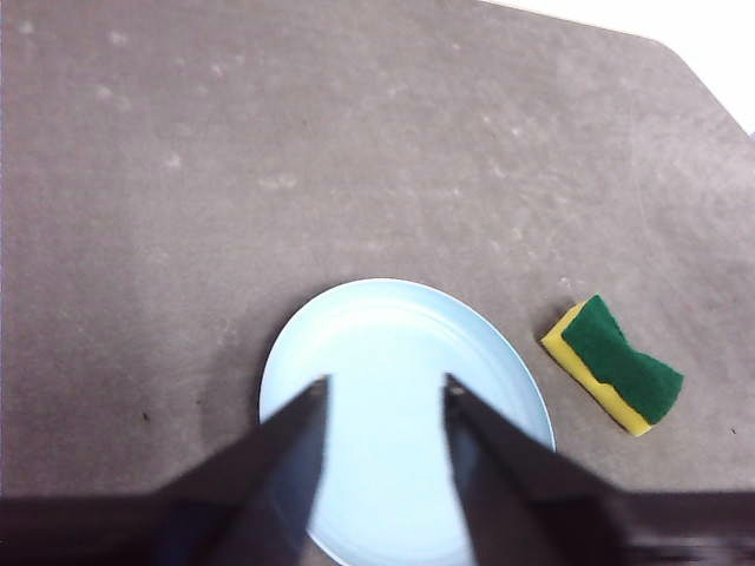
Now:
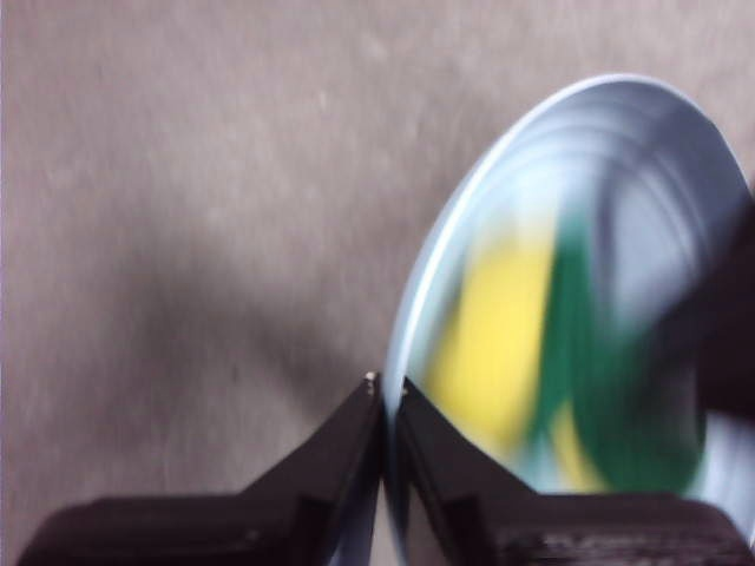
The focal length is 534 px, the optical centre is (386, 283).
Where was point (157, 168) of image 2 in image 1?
[337, 197]
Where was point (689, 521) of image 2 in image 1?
on the gripper
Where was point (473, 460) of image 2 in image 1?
on the gripper
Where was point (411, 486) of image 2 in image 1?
on the gripper
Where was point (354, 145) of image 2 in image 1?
[477, 226]
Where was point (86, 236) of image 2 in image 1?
[283, 229]
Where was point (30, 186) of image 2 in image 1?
[247, 181]
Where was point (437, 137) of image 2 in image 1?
[537, 240]
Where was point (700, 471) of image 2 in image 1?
out of view
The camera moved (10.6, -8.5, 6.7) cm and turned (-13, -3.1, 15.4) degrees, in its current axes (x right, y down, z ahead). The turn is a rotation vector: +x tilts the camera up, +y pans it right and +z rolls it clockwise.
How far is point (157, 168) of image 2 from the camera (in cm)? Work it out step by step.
In image 1: (337, 197)
Lens distortion: small
With the camera's turn undone = (337, 197) rotated by (13, 3.1, -15.4) degrees = (325, 82)
Parallax in x = 325 - 157 = 168 px
Pixels from centre = 325 - 386 = -61 px
Depth = (focal length · move right - pixels from centre · move ahead) / parallax = (534 · 10.6 - (-61) · 6.7) / 168 = (5660.4 - (-408.7)) / 168 = 6069.1 / 168 = 36.1 cm
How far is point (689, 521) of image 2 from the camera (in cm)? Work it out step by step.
In image 1: it moves with the camera, so can't triangulate
Depth ≈ 5.4 cm
